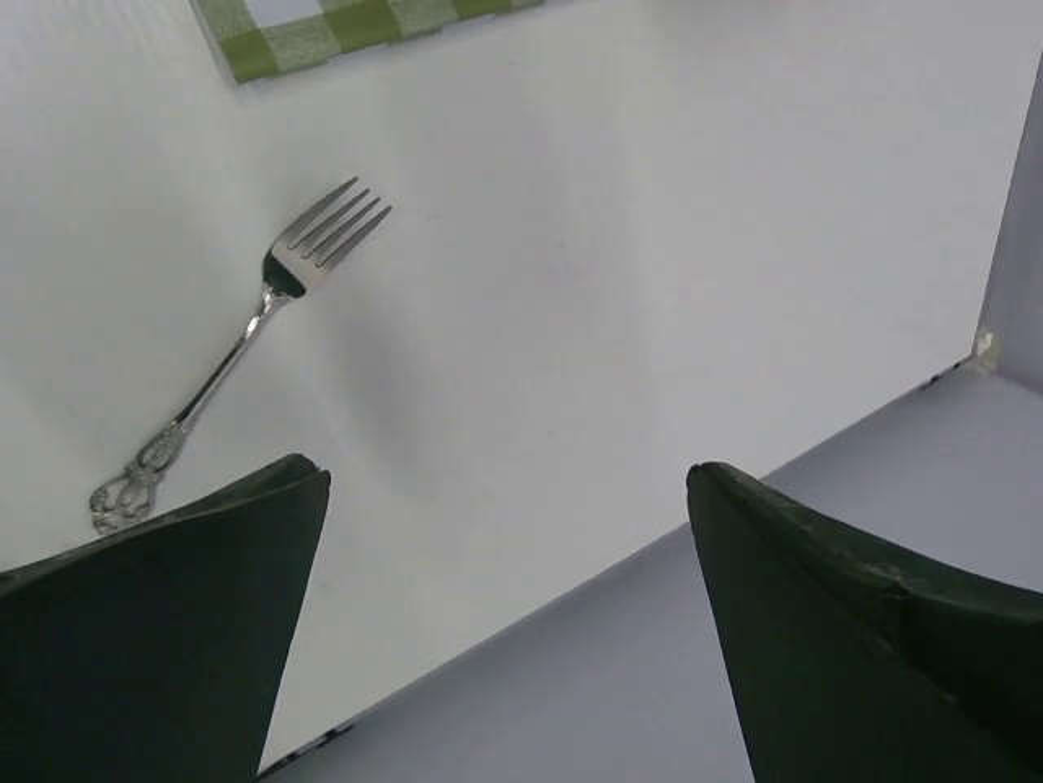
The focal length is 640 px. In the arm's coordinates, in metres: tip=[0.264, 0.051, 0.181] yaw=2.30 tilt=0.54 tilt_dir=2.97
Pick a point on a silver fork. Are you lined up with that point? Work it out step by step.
Silver fork: pixel (313, 245)
Spot straight below the gripper: (345, 245)
Gap right in the picture ≈ -0.014 m
Gap up in the picture ≈ 0.001 m
Picture right, in the arm's axes = (cos(yaw), sin(yaw)) = (cos(2.30), sin(2.30)) = (-0.666, 0.746)
Picture up, in the arm's axes = (-sin(yaw), cos(yaw)) = (-0.746, -0.666)
Move = gap right × picture right + gap up × picture up = -0.014 × (-0.666, 0.746) + 0.001 × (-0.746, -0.666) = (0.009, -0.011) m
Goal = tip + move = (0.264, 0.051) + (0.009, -0.011) = (0.273, 0.040) m
Length of the move = √(0.009² + (-0.011)²) = 0.014 m
Lined up (within 0.02 m)? 0.014 < 0.02, so yes
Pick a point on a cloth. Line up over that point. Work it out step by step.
Cloth: pixel (266, 36)
Spot straight below the gripper: (345, 245)
Gap right in the picture ≈ -0.020 m
Gap up in the picture ≈ 0.082 m
Picture right, in the arm's axes = (cos(yaw), sin(yaw)) = (cos(2.30), sin(2.30)) = (-0.666, 0.746)
Picture up, in the arm's axes = (-sin(yaw), cos(yaw)) = (-0.746, -0.666)
Move = gap right × picture right + gap up × picture up = -0.020 × (-0.666, 0.746) + 0.082 × (-0.746, -0.666) = (-0.048, -0.070) m
Goal = tip + move = (0.264, 0.051) + (-0.048, -0.070) = (0.216, -0.019) m
Length of the move = √((-0.048)² + (-0.070)²) = 0.085 m
Lined up already (within 0.02 m)? 0.085 ≥ 0.02, so no
